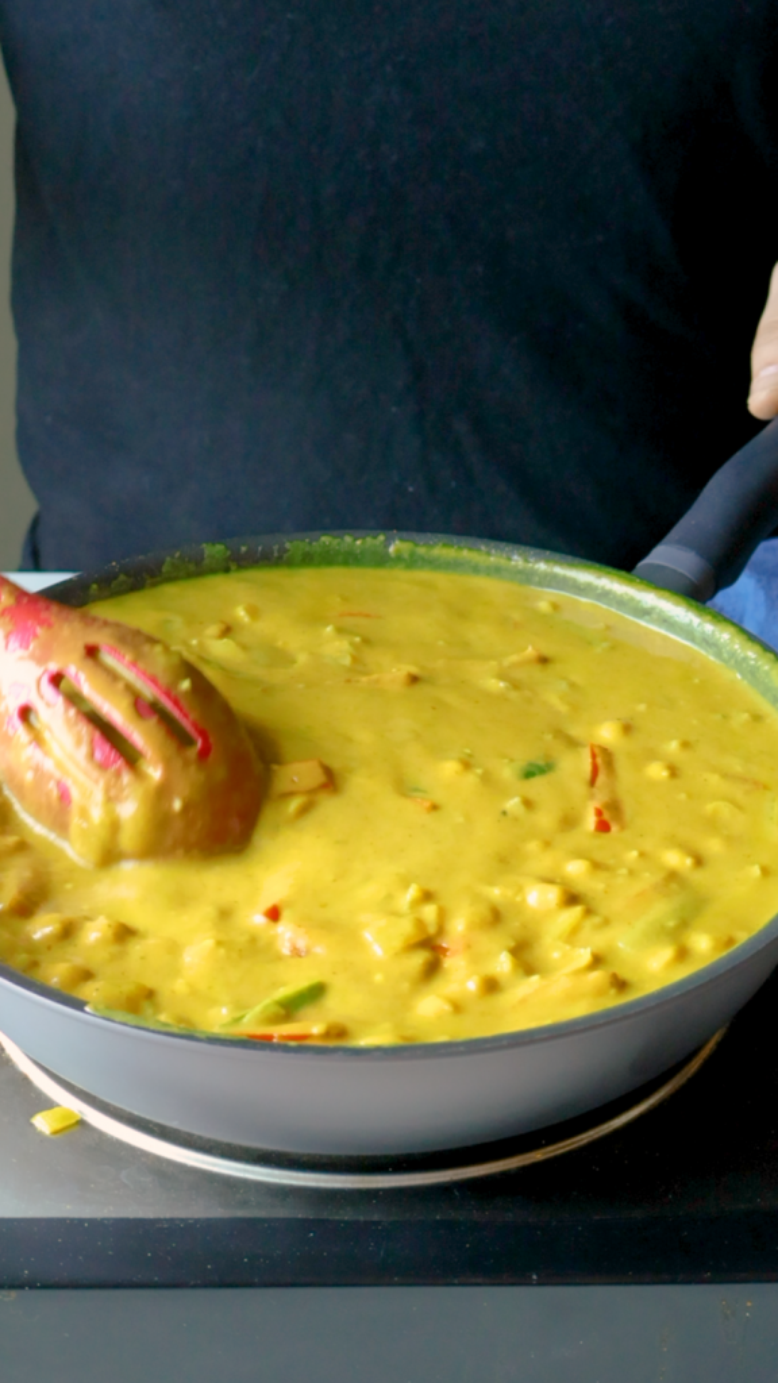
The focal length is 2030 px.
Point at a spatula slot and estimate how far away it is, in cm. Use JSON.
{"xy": [154, 700], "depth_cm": 71.4}
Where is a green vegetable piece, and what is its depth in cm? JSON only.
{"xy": [280, 1004], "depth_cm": 63.8}
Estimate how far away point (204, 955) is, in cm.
65.6
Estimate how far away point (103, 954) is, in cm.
65.9
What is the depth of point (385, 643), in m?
0.87
